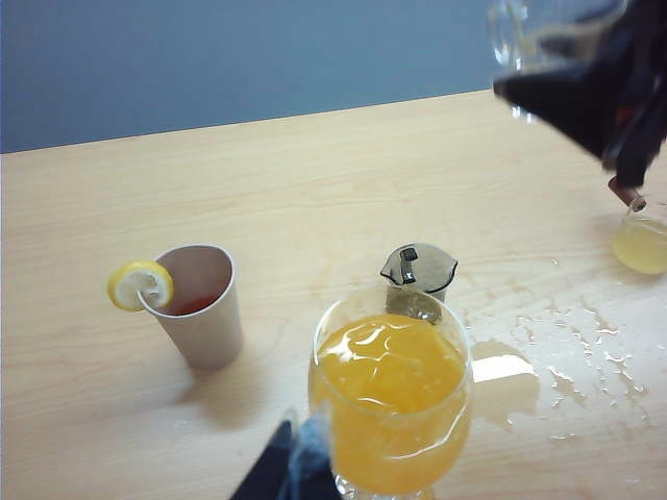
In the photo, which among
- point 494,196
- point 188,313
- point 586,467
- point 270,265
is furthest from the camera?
point 494,196

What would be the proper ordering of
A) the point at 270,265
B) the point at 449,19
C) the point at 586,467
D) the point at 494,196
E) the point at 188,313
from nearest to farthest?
1. the point at 586,467
2. the point at 188,313
3. the point at 270,265
4. the point at 494,196
5. the point at 449,19

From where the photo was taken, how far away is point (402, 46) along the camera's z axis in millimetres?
686

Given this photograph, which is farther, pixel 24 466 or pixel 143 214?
pixel 143 214

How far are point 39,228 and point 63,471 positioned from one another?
0.314m

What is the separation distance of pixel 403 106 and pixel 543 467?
53.9cm

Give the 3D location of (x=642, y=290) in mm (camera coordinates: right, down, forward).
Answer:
(293, 38, 464)

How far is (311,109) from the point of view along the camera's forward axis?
0.726 metres

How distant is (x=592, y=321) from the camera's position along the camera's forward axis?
44.0 cm

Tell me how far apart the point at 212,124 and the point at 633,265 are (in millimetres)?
580

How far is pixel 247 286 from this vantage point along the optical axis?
48.6 centimetres

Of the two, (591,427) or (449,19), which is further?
(449,19)

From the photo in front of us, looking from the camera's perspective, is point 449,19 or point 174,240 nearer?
point 174,240

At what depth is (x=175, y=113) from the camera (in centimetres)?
69.1

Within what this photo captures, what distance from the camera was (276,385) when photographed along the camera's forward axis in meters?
0.406

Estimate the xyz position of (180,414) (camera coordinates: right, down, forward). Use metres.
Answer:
(-0.133, 0.134, 0.392)

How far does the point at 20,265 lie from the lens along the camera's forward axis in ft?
1.705

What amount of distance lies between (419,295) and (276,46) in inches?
17.20

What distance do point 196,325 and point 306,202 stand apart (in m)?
0.258

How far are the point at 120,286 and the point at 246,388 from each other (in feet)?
0.436

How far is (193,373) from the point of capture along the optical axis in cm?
41.7

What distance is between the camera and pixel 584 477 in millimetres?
345

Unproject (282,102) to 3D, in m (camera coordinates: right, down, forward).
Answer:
(-0.089, -0.223, 0.710)
